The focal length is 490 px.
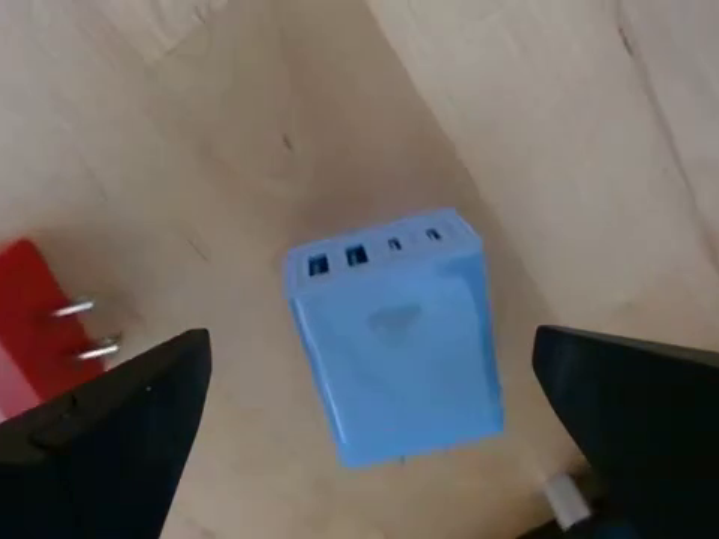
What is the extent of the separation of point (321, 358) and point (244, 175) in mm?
49

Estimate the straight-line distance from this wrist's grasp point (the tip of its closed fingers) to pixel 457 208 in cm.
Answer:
4.5

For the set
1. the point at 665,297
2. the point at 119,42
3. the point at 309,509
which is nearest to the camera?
the point at 119,42

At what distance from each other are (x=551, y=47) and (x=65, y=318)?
5.47 inches

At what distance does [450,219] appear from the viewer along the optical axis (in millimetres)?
121

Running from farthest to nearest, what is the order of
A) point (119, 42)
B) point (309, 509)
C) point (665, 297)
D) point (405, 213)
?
1. point (309, 509)
2. point (665, 297)
3. point (405, 213)
4. point (119, 42)

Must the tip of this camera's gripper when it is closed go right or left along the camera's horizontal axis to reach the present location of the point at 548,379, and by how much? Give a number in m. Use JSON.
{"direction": "right", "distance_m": 0.036}

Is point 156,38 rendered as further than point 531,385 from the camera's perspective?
No

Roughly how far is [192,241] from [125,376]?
0.053 metres

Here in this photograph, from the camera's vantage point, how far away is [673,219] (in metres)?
0.139

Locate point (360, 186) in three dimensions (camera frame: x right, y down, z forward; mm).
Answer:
(0, -21, 124)

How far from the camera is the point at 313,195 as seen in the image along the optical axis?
12.3cm

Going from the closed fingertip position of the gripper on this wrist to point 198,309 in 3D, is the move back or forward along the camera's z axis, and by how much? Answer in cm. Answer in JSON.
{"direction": "forward", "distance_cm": 2.4}

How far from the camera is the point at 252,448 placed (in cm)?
15.8

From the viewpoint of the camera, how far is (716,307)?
154 mm

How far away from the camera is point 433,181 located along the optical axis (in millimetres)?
126

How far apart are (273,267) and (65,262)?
0.054 meters

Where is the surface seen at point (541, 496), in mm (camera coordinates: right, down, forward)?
(67, 84, 184)

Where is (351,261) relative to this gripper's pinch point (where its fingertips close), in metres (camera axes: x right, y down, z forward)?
(-0.007, -0.020, 0.005)

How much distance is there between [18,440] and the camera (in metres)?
0.058

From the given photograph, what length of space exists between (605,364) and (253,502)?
13.2cm

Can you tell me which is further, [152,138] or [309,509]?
[309,509]

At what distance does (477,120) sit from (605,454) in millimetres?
78

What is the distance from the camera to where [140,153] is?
0.114m

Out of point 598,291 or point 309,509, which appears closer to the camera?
point 598,291

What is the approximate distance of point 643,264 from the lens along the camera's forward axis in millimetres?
144

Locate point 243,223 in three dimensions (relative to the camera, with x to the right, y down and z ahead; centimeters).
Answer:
(-3.0, -1.2, 12.4)
